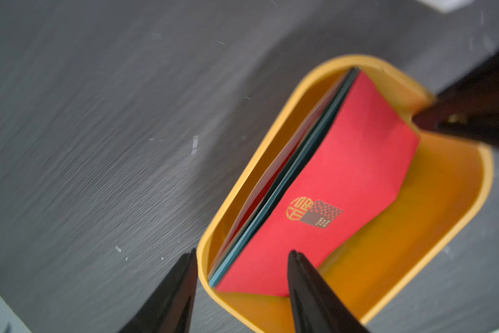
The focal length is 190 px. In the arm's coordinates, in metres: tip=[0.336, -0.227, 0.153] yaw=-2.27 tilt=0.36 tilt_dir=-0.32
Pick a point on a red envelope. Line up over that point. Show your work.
Red envelope: pixel (346, 185)
Spot straight below the gripper: (247, 216)
Gap right in the image ≈ 0.079 m
Gap up in the image ≈ 0.022 m
Image right, in the arm's axes = (cos(yaw), sin(yaw)) = (cos(-2.27), sin(-2.27)) = (-0.644, -0.765)
Image up, in the arm's axes = (-sin(yaw), cos(yaw)) = (0.765, -0.644)
Move = gap right * image right + gap up * image up = 0.079 * (-0.644, -0.765) + 0.022 * (0.765, -0.644) = (-0.034, -0.075) m
Goal = tip + move = (0.336, -0.227) + (-0.034, -0.075) = (0.302, -0.302) m
Distance to move = sqrt((-0.034)^2 + (-0.075)^2) = 0.082 m
Lined up before the move (within 0.02 m)? 0.082 >= 0.02, so no
